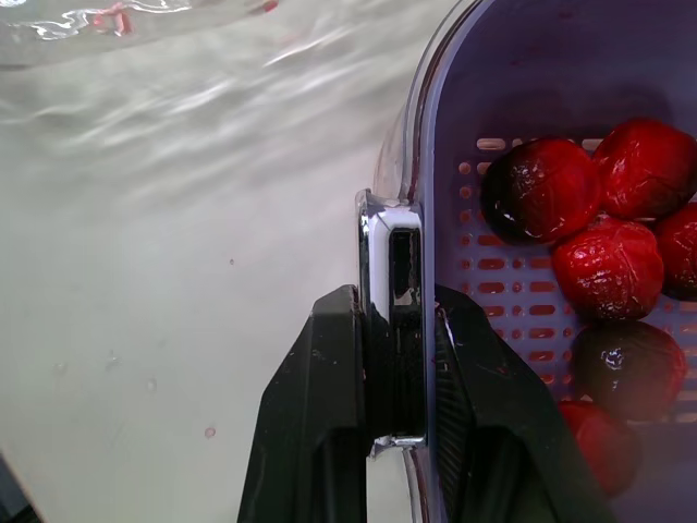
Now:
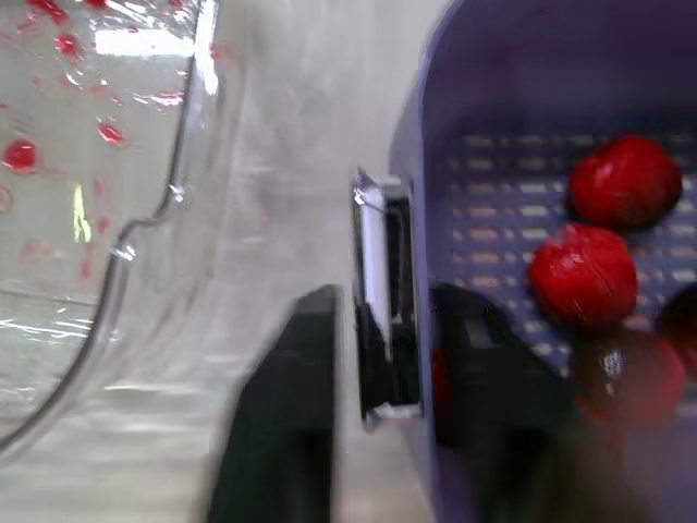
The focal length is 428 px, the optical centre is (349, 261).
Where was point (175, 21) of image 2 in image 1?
out of view
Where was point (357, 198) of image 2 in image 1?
moved
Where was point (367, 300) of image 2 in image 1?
moved
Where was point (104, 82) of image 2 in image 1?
out of view
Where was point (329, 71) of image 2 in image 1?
out of view
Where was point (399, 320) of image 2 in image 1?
moved
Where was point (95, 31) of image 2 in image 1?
out of view
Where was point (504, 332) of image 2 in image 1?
on the gripper
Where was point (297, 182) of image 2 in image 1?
out of view
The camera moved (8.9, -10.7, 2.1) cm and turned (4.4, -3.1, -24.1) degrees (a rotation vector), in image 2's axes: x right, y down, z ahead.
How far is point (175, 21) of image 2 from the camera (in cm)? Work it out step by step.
Match in image 1: out of view, so can't triangulate
Depth ~ 13.1 cm
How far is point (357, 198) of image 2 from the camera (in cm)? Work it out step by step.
Match in image 1: it moved, so can't triangulate
Depth ~ 8.3 cm
